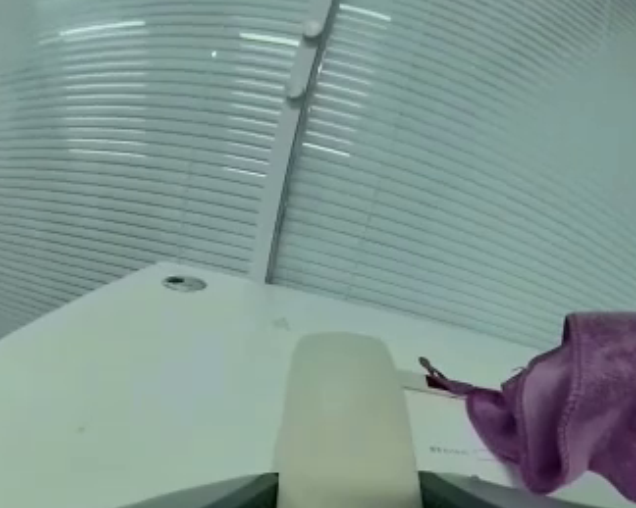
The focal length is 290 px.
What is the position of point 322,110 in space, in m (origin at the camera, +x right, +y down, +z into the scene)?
(0.005, -0.248, 0.511)

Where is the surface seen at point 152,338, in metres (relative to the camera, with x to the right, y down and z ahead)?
(-0.175, 0.080, 0.284)

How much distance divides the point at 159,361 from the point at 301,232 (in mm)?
353

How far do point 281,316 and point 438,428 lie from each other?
0.294 m

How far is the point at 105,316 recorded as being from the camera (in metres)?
0.305

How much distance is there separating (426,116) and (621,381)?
50.8 cm

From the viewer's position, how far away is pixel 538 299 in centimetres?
54.1

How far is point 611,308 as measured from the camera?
525mm

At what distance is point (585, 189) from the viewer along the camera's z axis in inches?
19.31

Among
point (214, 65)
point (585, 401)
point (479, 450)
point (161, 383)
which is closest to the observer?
point (585, 401)

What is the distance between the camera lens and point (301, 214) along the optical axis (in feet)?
1.793

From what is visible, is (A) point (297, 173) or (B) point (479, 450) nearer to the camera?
(B) point (479, 450)

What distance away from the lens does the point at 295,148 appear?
51.5cm

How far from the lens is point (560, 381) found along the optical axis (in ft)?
0.389

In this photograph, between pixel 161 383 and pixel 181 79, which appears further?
pixel 181 79

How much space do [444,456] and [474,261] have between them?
488 millimetres

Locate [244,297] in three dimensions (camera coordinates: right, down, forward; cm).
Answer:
(-11.4, 6.4, 45.2)

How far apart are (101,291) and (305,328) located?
0.290 meters

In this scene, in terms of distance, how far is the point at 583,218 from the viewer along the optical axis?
1.644ft

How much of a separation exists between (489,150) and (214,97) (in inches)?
19.35

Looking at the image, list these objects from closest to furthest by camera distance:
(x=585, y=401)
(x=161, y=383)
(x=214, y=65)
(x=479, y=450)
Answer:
(x=585, y=401), (x=479, y=450), (x=161, y=383), (x=214, y=65)

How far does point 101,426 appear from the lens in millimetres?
158
